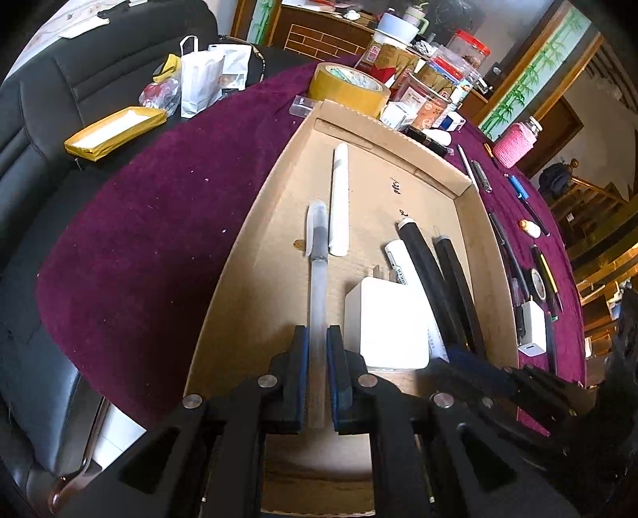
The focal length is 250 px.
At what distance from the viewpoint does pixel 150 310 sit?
11.4 cm

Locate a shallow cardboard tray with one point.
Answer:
(255,247)

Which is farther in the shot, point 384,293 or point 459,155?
point 459,155

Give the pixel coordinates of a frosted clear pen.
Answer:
(318, 287)

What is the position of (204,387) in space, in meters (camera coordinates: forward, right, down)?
(0.092, -0.051, 0.053)

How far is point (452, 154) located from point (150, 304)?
1.536 feet

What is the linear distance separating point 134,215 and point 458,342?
24.6 centimetres

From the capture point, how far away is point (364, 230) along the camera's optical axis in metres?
0.19

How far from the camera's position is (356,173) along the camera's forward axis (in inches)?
8.64

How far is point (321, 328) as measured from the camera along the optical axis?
0.433 ft

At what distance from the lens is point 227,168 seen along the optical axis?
0.576 ft

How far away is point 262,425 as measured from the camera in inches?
2.44

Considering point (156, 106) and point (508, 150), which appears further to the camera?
point (156, 106)

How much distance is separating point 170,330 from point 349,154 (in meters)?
0.23

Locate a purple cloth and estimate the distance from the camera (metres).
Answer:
(160, 223), 0.138 metres

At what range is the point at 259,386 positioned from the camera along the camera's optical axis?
0.249 ft

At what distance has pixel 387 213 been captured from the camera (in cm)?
20.6

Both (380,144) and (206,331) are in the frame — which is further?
(380,144)

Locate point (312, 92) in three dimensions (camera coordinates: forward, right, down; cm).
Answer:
(26.3, -0.8, -23.3)

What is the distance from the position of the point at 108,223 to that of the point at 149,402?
0.397 feet
